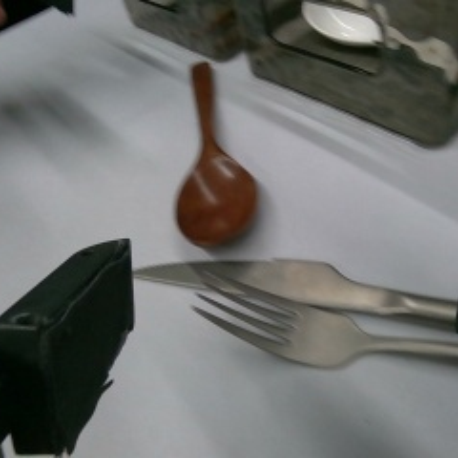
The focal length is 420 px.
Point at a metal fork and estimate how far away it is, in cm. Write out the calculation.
Pixel: (319, 338)
Edges: (325, 366), (340, 313)
Size in pixels = sqrt((340 - 325)^2 + (366 - 313)^2) = 55 px
Physical size ≈ 2.1 cm
Depth = focal length * physical size / size in pixels = 420 * 2.1 / 55 = 16.0 cm
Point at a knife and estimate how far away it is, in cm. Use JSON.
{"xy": [308, 281], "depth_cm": 17.3}
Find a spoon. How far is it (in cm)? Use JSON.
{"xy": [216, 207], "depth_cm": 19.8}
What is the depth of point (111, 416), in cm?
15.7
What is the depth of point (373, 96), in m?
0.21
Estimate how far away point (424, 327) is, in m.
0.15
